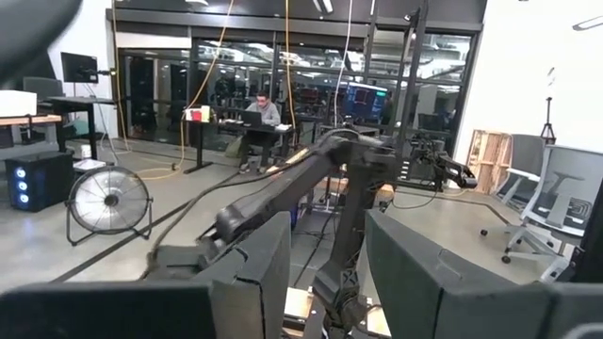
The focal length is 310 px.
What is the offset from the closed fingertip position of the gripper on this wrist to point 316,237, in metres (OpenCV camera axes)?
(0.095, 0.523, 2.427)

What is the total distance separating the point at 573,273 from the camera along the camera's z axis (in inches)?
17.88

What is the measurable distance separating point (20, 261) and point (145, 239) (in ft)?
2.489

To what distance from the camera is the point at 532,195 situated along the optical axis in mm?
2594

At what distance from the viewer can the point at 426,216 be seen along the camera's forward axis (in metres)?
3.563

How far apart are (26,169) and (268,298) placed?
3.548m

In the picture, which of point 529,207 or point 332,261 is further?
point 529,207

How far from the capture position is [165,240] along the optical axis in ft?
7.918

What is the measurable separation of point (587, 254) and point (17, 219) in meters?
3.611

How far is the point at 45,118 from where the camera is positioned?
2821mm

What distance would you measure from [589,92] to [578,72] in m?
0.274

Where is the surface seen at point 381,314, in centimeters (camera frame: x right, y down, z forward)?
(17.8, 32.7, 69.5)

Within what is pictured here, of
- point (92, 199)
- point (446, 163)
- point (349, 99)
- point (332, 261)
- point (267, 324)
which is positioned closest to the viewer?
point (267, 324)

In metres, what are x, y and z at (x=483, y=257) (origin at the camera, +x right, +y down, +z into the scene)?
(1.591, 0.751, 2.668)

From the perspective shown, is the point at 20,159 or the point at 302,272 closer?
the point at 302,272

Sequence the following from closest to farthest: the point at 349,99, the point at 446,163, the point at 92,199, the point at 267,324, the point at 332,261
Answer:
1. the point at 267,324
2. the point at 332,261
3. the point at 446,163
4. the point at 92,199
5. the point at 349,99

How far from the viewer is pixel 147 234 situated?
8.190 feet

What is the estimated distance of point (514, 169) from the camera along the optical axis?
113.62 inches

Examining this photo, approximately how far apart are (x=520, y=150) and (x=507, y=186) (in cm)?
38.8

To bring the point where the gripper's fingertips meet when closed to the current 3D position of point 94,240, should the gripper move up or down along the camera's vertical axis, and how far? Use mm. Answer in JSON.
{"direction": "down", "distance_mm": 518}

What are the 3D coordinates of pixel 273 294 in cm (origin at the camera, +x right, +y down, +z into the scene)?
(-0.7, 2.9, 7.3)

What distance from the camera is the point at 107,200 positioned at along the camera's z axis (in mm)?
2384

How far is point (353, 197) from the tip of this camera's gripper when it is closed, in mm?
438

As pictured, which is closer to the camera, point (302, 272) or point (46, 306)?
point (46, 306)

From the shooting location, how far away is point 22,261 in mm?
2040

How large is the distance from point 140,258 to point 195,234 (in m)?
0.467

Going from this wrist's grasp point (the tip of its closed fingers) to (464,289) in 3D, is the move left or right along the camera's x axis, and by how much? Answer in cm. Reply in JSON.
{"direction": "right", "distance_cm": 2.0}
